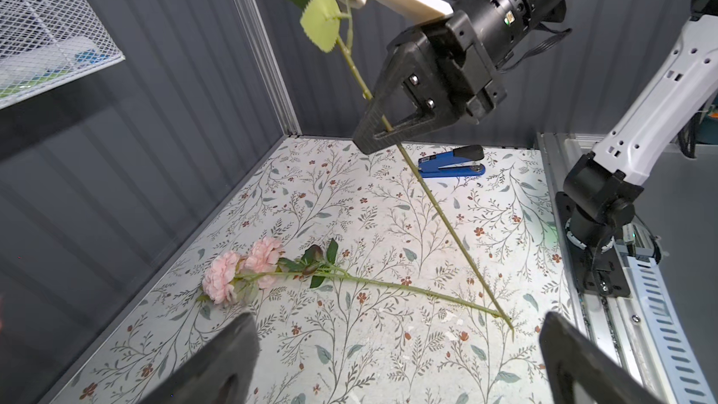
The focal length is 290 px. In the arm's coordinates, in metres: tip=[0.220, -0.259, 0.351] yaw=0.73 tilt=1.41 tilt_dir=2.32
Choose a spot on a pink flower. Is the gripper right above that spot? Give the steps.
Pink flower: pixel (218, 287)
Spot straight below the gripper: below the picture
Error right in the picture ≈ -0.306 m
Error up in the picture ≈ 0.200 m
Picture right, in the arm's axes = (cos(yaw), sin(yaw)) = (cos(0.73), sin(0.73)) = (0.745, 0.667)
Picture up, in the arm's axes = (-sin(yaw), cos(yaw)) = (-0.667, 0.745)
Move = error right × picture right + error up × picture up = -0.306 × (0.745, 0.667) + 0.200 × (-0.667, 0.745) = (-0.361, -0.055) m
New position = tip + move = (0.220, -0.259) + (-0.361, -0.055) = (-0.141, -0.314) m
Distance to move = √((-0.361)² + (-0.055)²) = 0.365 m
Lined up (within 0.02 m)? 0.365 ≥ 0.02, so no
